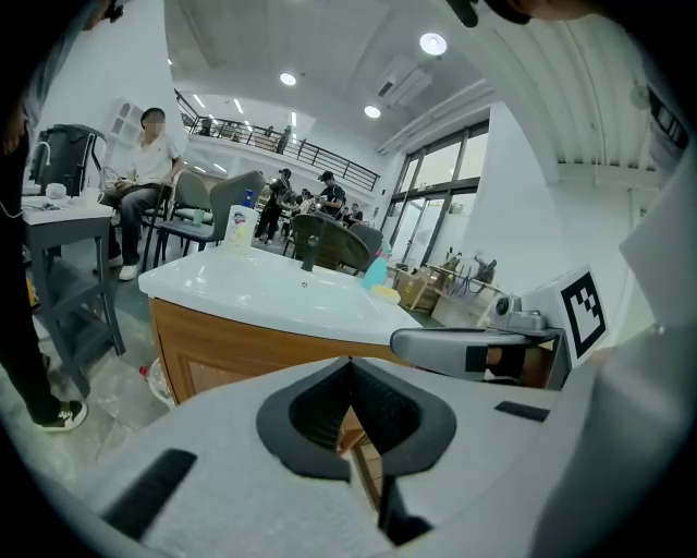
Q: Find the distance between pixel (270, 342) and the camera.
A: Depth: 9.9 inches.
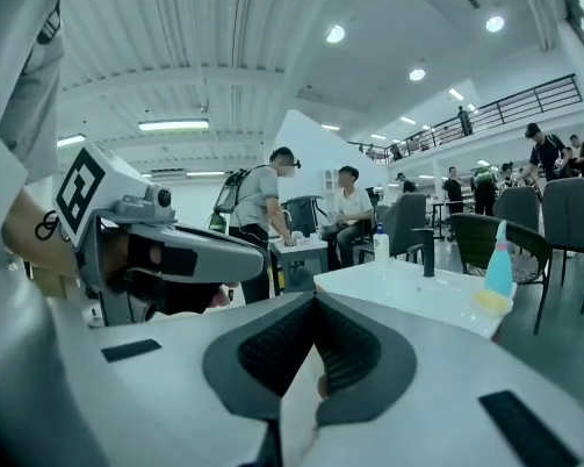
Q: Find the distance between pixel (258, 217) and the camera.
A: Depth: 55.5 inches.
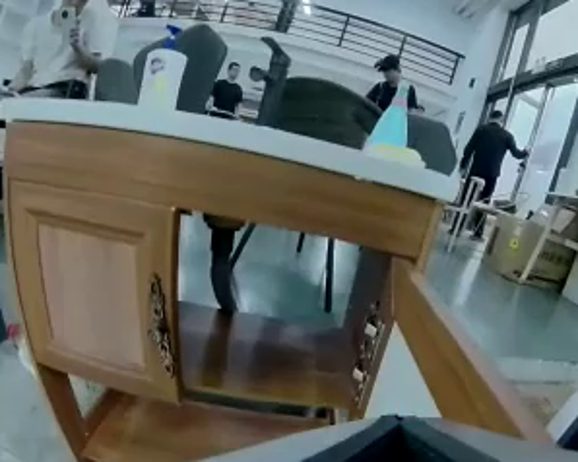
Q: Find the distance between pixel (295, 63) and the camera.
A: Depth: 215.6 inches.
